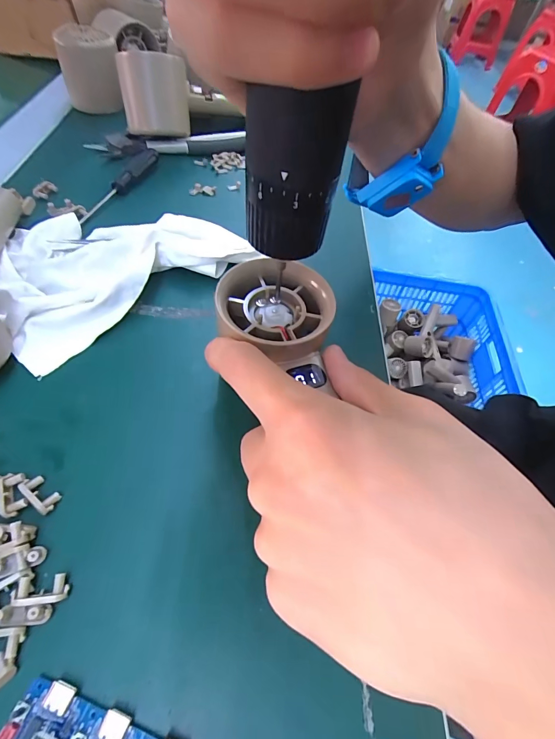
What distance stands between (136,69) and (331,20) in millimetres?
298

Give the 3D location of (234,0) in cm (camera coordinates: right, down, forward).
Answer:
(-1.0, -8.2, 7.9)

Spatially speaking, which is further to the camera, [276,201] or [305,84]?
[276,201]

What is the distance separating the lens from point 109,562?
0.155m

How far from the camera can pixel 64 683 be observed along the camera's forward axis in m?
0.125

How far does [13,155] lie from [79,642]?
1.334 ft

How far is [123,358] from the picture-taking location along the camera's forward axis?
20.4 centimetres

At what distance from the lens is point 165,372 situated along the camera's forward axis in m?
0.204

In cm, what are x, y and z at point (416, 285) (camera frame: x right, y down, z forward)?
(36.5, -22.1, 93.2)

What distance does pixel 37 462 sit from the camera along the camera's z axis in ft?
0.553

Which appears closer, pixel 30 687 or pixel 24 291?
pixel 30 687

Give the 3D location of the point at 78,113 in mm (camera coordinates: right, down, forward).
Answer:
(-201, -259, 357)

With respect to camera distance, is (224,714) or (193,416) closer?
(224,714)

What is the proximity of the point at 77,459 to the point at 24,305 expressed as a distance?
0.096 m

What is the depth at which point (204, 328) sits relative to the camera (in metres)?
0.227

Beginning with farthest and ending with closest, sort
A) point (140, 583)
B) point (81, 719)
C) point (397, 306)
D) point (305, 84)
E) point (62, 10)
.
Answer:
point (397, 306)
point (62, 10)
point (140, 583)
point (81, 719)
point (305, 84)

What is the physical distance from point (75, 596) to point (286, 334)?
14.2 cm

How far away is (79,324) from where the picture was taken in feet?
0.685

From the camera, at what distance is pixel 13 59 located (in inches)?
17.48

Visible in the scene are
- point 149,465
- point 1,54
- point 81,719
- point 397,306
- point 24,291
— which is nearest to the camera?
point 81,719

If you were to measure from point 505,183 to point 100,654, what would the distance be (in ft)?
1.254

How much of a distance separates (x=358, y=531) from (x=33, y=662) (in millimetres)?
133

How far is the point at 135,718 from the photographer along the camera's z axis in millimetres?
126
